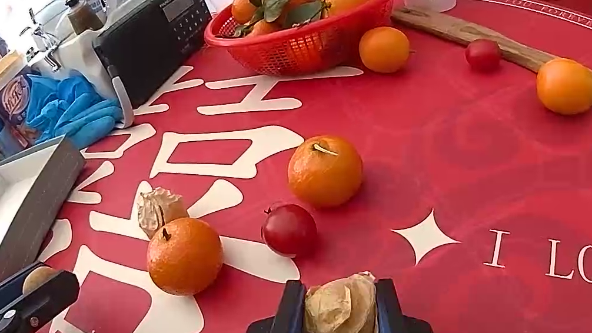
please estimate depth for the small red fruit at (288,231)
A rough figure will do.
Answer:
15 centimeters
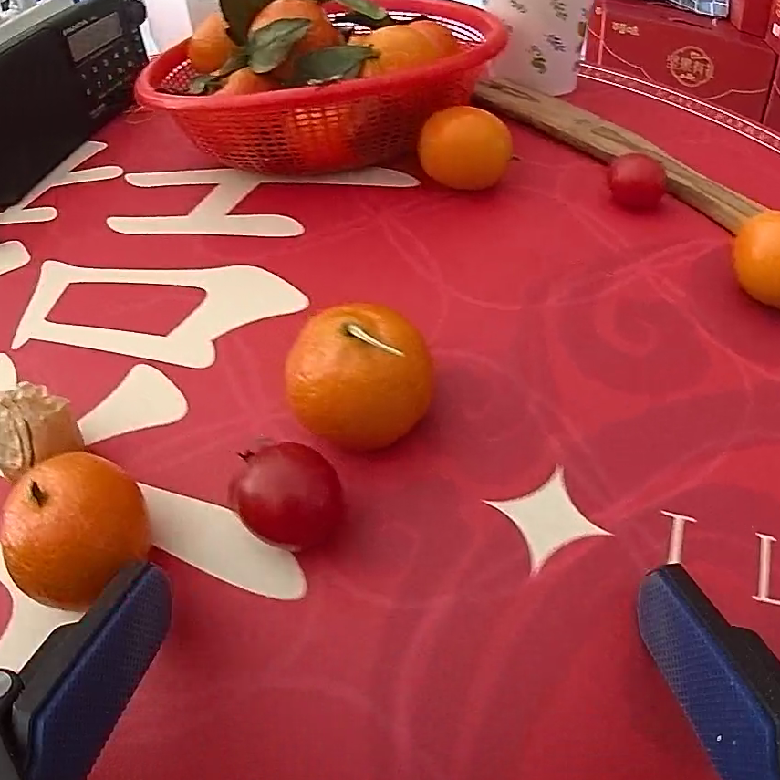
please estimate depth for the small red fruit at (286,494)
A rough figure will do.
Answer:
11 centimeters
